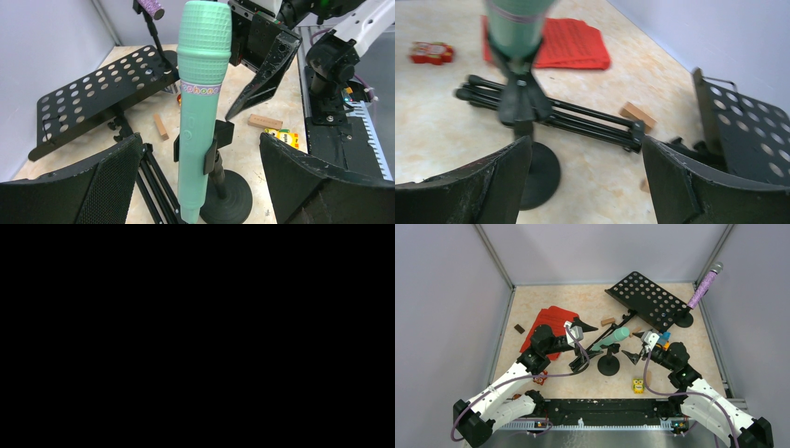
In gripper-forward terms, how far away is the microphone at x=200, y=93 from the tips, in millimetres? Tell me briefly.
Around 37 mm to go.

